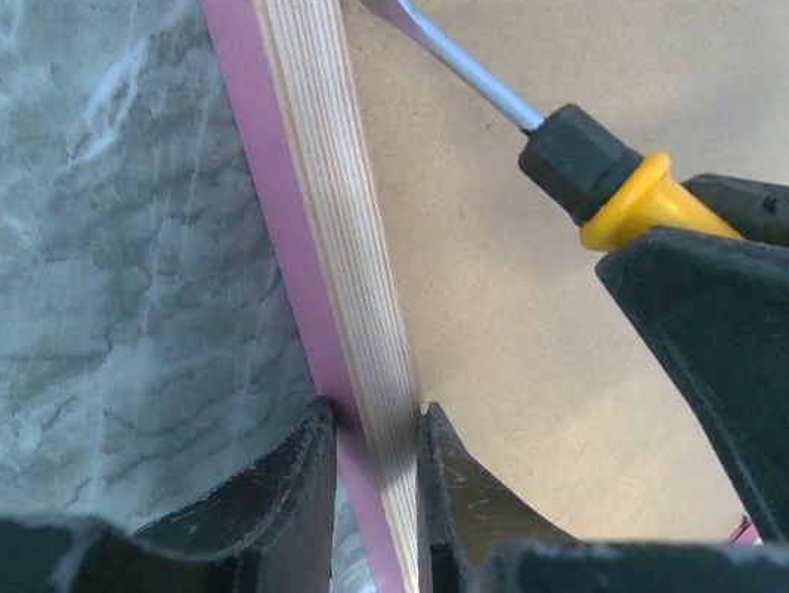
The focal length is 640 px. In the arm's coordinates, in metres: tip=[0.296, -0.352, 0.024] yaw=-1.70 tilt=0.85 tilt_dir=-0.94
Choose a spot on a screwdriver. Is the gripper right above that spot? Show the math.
Screwdriver: pixel (619, 194)
Spot straight below the gripper: (381, 413)
Gap right in the picture ≈ 0.007 m
Gap up in the picture ≈ 0.055 m
Picture right, in the arm's axes = (cos(yaw), sin(yaw)) = (cos(-1.70), sin(-1.70)) = (-0.129, -0.992)
Picture up, in the arm's axes = (-sin(yaw), cos(yaw)) = (0.992, -0.129)
Move = gap right · picture right + gap up · picture up = 0.007 · (-0.129, -0.992) + 0.055 · (0.992, -0.129) = (0.054, -0.014) m
Goal = tip + move = (0.296, -0.352) + (0.054, -0.014) = (0.350, -0.366) m
Length of the move = √(0.054² + (-0.014)²) = 0.056 m
Lined up (within 0.02 m)? 0.056 ≥ 0.02, so no
